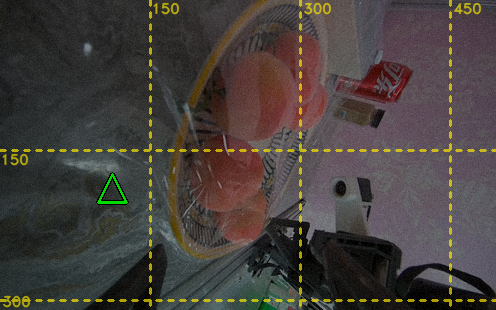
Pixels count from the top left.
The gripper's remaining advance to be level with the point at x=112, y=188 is 0.015 m.
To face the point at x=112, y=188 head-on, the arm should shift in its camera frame up.
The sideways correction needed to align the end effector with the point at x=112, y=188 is 0.074 m left.
